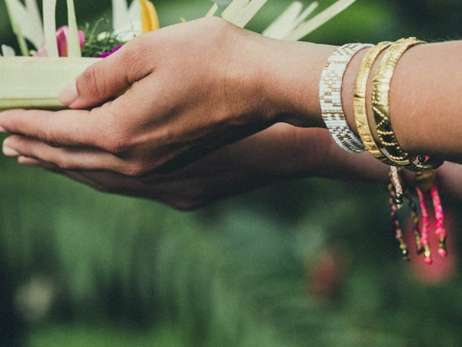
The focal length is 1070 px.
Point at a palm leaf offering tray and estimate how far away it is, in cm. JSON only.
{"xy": [86, 43], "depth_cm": 71.1}
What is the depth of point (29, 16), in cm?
73.5
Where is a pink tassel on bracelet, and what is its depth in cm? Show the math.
Pixel: (416, 218)
Opposite edges: (396, 169), (431, 263)
Apparent span = sqrt((431 - 396)^2 + (263 - 169)^2) = 100 px
Physical span: about 6.3 cm
Depth = focal length * physical span / apparent span = 1070 * 6.3 / 100 = 67.4 cm
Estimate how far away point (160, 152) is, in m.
0.635
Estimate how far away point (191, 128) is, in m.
0.619
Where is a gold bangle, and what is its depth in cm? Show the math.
Pixel: (382, 102)
Opposite edges: (388, 159), (393, 43)
Apparent span = sqrt((393 - 388)^2 + (159 - 43)^2) = 116 px
Physical span: about 6.1 cm
Depth = focal length * physical span / apparent span = 1070 * 6.1 / 116 = 56.3 cm
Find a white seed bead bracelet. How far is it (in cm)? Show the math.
Pixel: (335, 97)
Opposite edges: (337, 49), (343, 149)
Apparent span = sqrt((343 - 337)^2 + (149 - 49)^2) = 100 px
Physical span: about 5.4 cm
Depth = focal length * physical span / apparent span = 1070 * 5.4 / 100 = 57.8 cm
